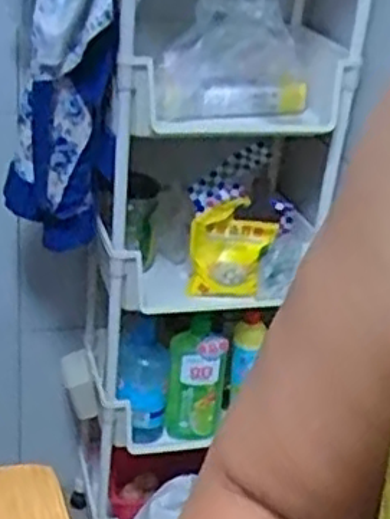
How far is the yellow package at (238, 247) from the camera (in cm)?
126.7
